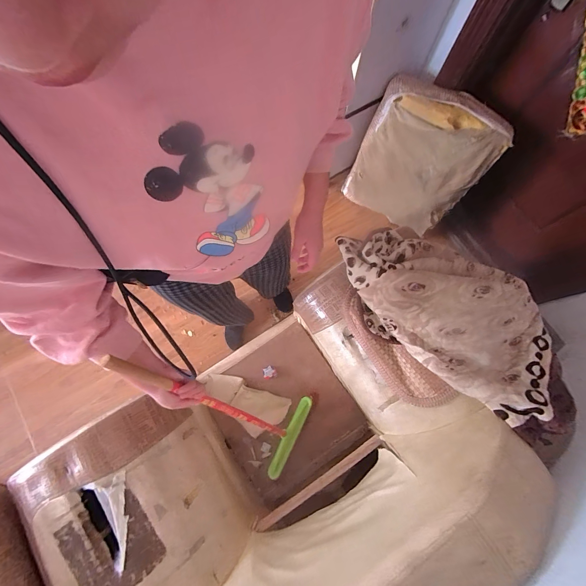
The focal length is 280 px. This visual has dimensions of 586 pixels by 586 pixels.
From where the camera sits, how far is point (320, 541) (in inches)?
30.63

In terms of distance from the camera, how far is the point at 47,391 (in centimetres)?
131.6

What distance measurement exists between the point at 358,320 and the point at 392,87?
0.997 meters

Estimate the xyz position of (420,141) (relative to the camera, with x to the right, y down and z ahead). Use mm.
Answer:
(560, -666, 1226)

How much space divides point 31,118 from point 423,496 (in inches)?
37.72

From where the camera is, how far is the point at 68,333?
410 mm

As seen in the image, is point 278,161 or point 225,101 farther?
point 278,161

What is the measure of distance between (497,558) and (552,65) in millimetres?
1616

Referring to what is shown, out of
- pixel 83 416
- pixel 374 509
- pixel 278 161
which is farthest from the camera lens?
pixel 83 416

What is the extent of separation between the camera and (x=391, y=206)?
152.8 cm

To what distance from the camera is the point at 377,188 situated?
1502 mm

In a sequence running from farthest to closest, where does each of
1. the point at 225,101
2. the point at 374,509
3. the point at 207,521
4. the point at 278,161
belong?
1. the point at 207,521
2. the point at 374,509
3. the point at 278,161
4. the point at 225,101

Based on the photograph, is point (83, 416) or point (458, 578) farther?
point (83, 416)

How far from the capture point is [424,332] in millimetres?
834

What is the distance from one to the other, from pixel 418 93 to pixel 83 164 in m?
1.382

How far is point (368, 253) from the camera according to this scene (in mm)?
810

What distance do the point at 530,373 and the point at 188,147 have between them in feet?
3.341

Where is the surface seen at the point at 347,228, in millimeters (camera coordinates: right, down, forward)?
(325, -384, 1666)

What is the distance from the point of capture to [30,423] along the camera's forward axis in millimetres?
1277

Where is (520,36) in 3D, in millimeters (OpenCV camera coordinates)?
(888, -1003, 1091)

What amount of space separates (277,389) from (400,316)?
66.8 cm

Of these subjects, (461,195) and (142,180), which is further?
(461,195)

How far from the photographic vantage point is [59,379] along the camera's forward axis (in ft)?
4.373
